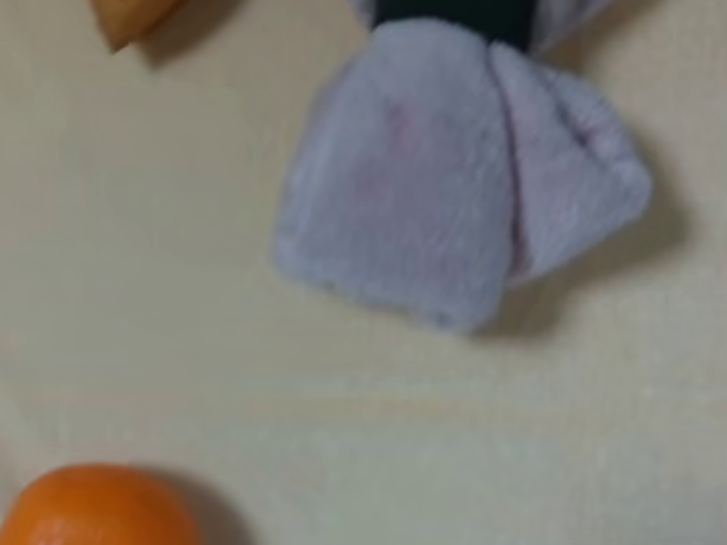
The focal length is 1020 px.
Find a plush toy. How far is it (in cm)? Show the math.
Location: (463, 166)
Edges: (297, 156), (636, 156)
Size in pixels = 636 - 297 = 339 px
Real size: about 11.4 cm
Distance = focal length * real size / size in pixels = 1020 * 11.4 / 339 = 34.3 cm
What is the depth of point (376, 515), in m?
0.392
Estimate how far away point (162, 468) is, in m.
0.394
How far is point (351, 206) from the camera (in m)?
0.314
